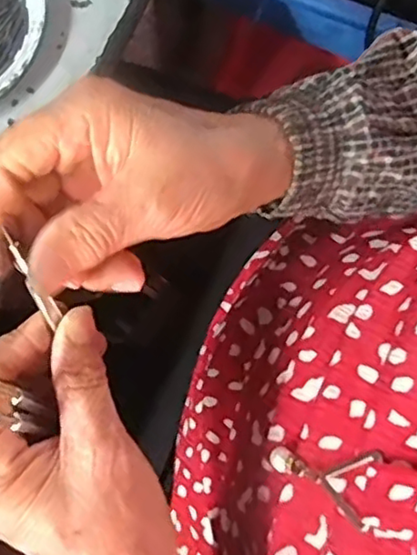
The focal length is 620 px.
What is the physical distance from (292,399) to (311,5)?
28.7cm

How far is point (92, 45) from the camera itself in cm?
31.8

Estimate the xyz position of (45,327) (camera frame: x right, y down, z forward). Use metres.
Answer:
(-0.066, 0.020, 0.248)

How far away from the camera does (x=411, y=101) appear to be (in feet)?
0.991

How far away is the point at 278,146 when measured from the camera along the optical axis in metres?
0.257

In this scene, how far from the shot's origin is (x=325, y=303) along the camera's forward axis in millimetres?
323

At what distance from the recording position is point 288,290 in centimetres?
37.8

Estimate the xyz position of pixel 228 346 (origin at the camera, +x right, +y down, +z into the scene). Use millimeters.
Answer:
(9, 37, 369)

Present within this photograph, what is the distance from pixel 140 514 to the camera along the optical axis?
24.2cm

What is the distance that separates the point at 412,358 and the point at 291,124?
10.2cm

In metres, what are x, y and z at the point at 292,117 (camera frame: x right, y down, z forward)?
(0.034, -0.067, 0.261)

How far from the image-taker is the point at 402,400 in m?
0.260

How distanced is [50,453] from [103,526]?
0.103 ft

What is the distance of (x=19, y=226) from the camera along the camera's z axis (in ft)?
0.748

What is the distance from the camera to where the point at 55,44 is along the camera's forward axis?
315 mm
